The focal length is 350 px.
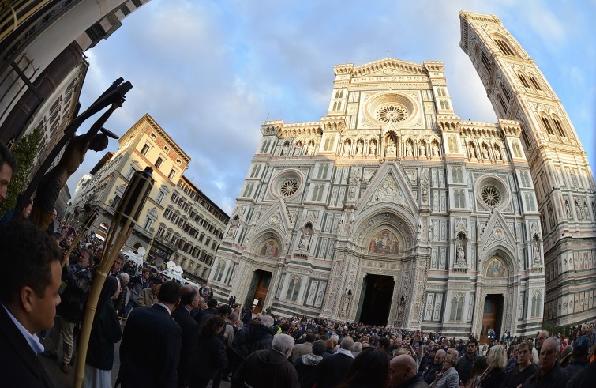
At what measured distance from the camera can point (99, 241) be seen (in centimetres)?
2612

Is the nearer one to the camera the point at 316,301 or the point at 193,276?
the point at 316,301

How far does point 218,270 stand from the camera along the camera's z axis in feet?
89.7

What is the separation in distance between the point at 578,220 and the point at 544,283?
6.87 m

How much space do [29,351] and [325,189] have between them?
91.1 feet

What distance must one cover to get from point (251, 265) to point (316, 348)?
23584 millimetres

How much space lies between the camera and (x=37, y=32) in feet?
23.6

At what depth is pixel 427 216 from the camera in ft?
84.6

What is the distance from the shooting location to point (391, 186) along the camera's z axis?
1095 inches

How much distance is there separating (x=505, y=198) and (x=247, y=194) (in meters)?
20.7

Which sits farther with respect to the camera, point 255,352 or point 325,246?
point 325,246

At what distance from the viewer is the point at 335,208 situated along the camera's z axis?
2814 cm

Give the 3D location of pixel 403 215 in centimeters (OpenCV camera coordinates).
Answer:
(802, 162, 2622)

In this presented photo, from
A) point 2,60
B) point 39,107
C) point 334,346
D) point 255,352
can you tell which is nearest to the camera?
point 255,352

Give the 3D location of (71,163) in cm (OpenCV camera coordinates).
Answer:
(-226, -31, 345)

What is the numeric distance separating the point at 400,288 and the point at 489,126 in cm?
1615

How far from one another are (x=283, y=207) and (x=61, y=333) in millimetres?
23834

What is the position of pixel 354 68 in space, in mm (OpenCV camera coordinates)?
(6031, -13319, 36688)

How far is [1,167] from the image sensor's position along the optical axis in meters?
2.10

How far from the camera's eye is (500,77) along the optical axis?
38938 millimetres

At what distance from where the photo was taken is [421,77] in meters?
34.1

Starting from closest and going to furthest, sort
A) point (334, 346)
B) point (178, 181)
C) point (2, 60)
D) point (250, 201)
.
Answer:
1. point (334, 346)
2. point (2, 60)
3. point (250, 201)
4. point (178, 181)

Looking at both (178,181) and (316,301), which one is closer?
(316,301)
